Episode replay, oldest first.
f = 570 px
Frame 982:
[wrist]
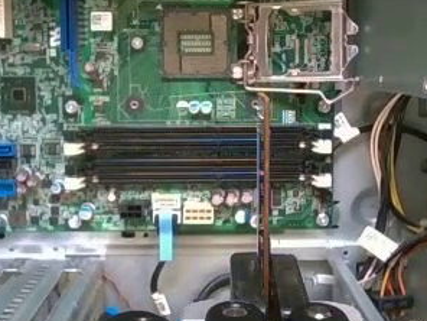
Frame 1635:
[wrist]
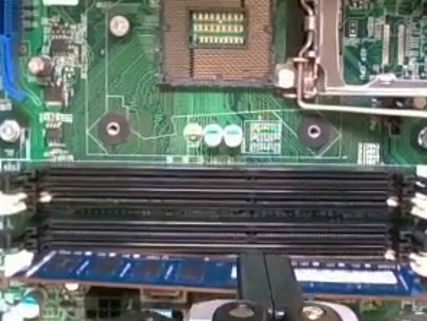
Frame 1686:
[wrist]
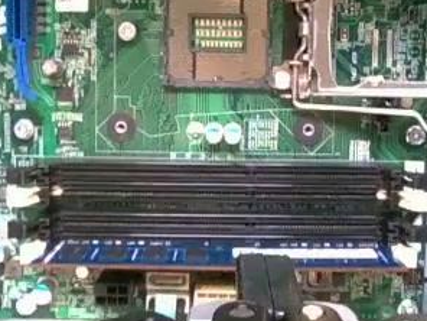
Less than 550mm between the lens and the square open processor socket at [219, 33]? Yes.
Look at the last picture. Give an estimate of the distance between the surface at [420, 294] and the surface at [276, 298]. 129mm.
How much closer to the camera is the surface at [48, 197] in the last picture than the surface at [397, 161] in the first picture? 146mm.
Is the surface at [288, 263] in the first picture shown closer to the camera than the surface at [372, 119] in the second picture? Yes.
